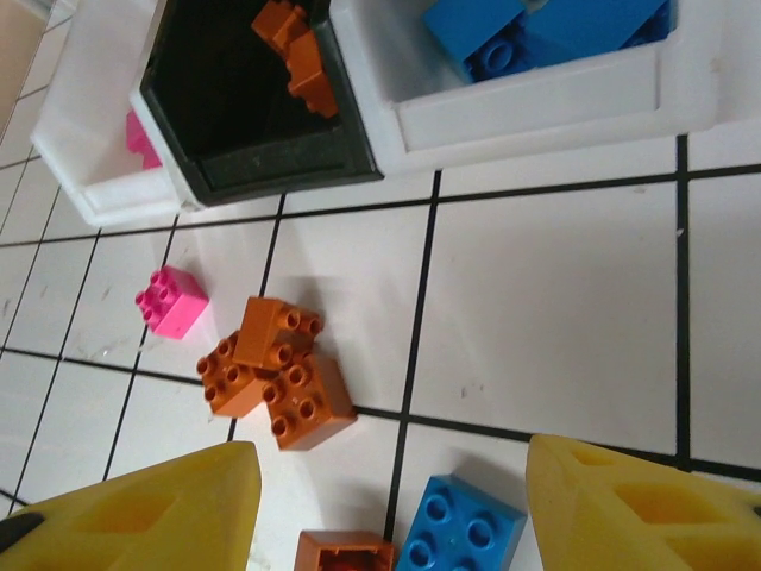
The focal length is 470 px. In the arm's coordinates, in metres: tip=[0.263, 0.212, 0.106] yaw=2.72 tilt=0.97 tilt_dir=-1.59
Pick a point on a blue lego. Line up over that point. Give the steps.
Blue lego: at (464, 529)
Going straight down, the gripper lands at: (523, 471)
Error right in the image ≈ -0.017 m
Error up in the image ≈ -0.019 m
Image right, in the arm's axes = (cos(yaw), sin(yaw)) = (cos(2.72), sin(2.72)) = (-0.912, 0.409)
Image up, in the arm's axes = (-sin(yaw), cos(yaw)) = (-0.409, -0.912)
Move = error right × image right + error up × image up = -0.017 × (-0.912, 0.409) + (-0.019) × (-0.409, -0.912) = (0.023, 0.010) m
Goal = tip + move = (0.263, 0.212) + (0.023, 0.010) = (0.286, 0.222) m
Distance to move = √(0.023² + 0.010²) = 0.025 m
Lined up before the move (within 0.02 m)? 0.025 ≥ 0.02, so no
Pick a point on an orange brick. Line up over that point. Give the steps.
Orange brick: at (310, 407)
Going straight down, the gripper lands at: (523, 471)
Error right in the image ≈ -0.081 m
Error up in the image ≈ 0.027 m
Image right, in the arm's axes = (cos(yaw), sin(yaw)) = (cos(2.72), sin(2.72)) = (-0.912, 0.409)
Image up, in the arm's axes = (-sin(yaw), cos(yaw)) = (-0.409, -0.912)
Move = error right × image right + error up × image up = -0.081 × (-0.912, 0.409) + 0.027 × (-0.409, -0.912) = (0.063, -0.058) m
Goal = tip + move = (0.263, 0.212) + (0.063, -0.058) = (0.326, 0.154) m
Distance to move = √(0.063² + (-0.058)²) = 0.086 m
Lined up before the move (within 0.02 m)? 0.086 ≥ 0.02, so no
